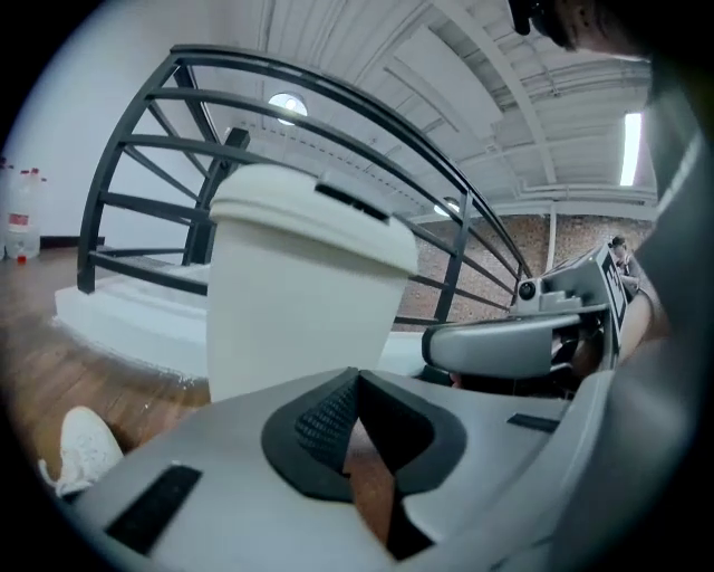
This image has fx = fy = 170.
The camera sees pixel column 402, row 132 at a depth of 54.2 centimetres.
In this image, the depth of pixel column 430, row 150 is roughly 61.3 centimetres.
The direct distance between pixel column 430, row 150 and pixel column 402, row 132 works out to 16.3 centimetres.
